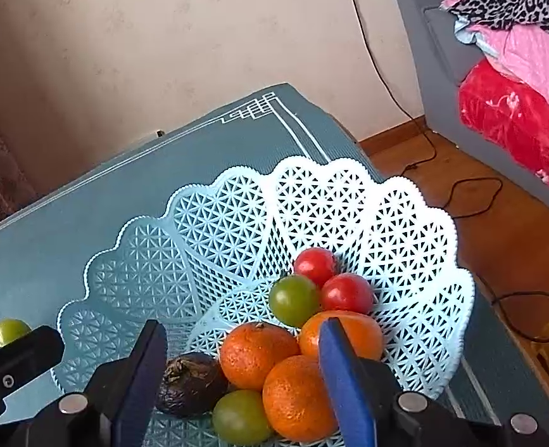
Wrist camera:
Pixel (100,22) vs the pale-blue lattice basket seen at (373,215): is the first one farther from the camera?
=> yes
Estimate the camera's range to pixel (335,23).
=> 141 centimeters
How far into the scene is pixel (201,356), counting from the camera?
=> 19 centimeters
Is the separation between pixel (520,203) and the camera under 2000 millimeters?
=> yes
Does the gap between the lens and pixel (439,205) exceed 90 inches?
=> no
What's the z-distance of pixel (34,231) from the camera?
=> 47 centimeters
